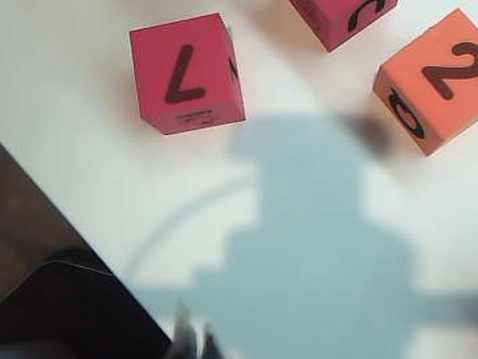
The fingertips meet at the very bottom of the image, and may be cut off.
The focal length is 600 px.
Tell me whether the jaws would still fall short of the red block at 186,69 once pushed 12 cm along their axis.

Yes.

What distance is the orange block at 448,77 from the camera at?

The depth is 30.3 cm.

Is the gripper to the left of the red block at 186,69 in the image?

No.

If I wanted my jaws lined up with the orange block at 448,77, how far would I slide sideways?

Roughly 10.2 cm to the right.

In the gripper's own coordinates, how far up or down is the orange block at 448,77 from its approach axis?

Move the gripper 6.1 cm down.

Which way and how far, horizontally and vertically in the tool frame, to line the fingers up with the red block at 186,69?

It's 3.2 cm to the left and 6.5 cm down.

